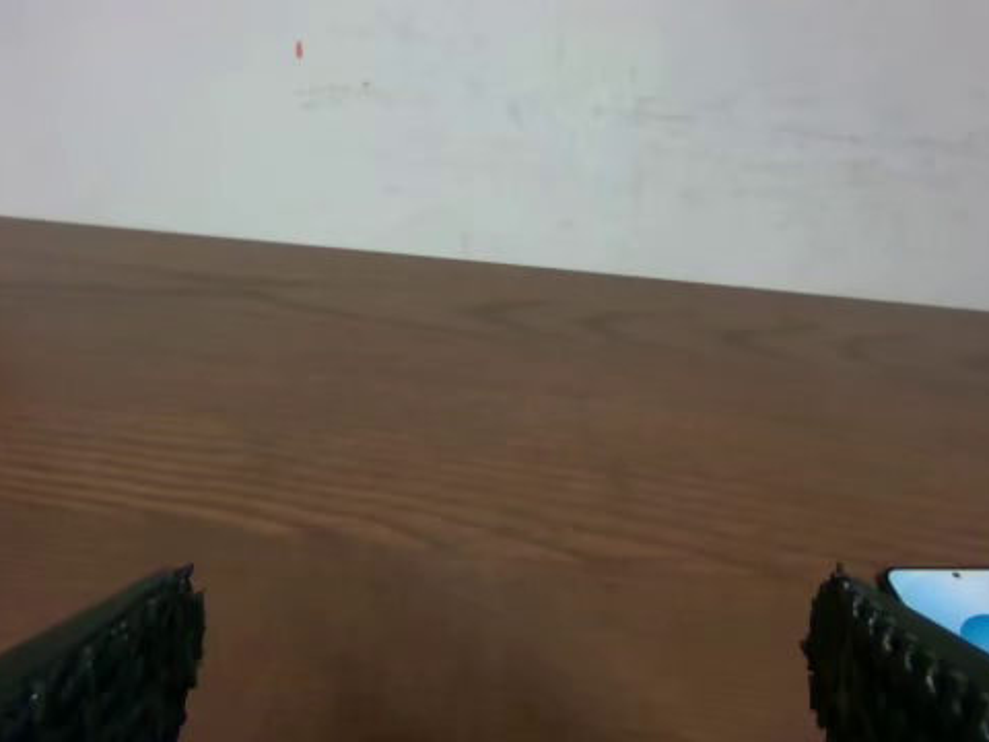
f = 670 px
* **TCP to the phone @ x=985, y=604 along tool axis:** 0.156 meters.
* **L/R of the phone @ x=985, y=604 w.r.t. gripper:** Right.
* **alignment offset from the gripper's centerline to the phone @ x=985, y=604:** Right 0.218 meters / down 0.158 meters.
